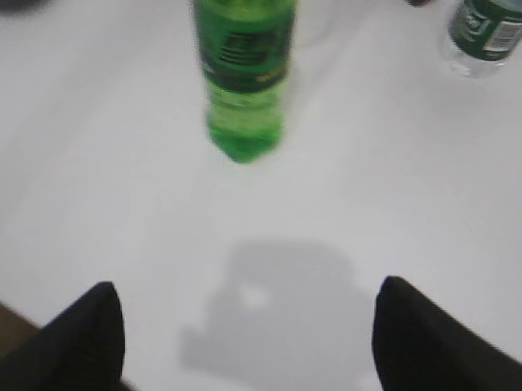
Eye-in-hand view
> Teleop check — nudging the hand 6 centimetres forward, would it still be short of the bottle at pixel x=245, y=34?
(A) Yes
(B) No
(A) Yes
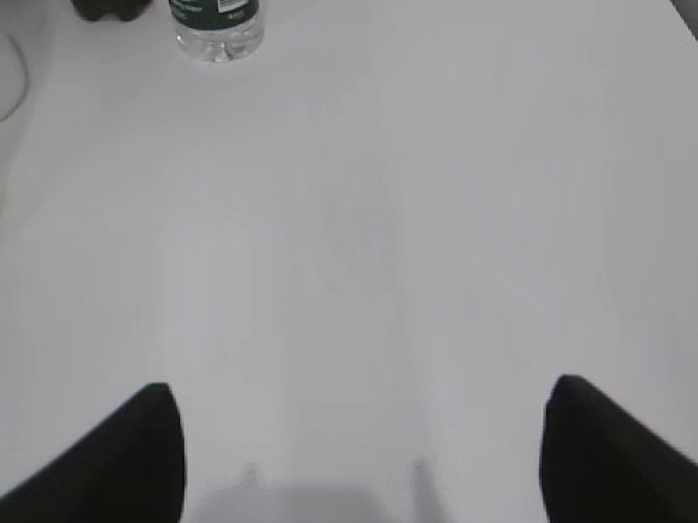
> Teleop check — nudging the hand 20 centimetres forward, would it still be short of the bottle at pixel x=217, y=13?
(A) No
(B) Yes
(B) Yes
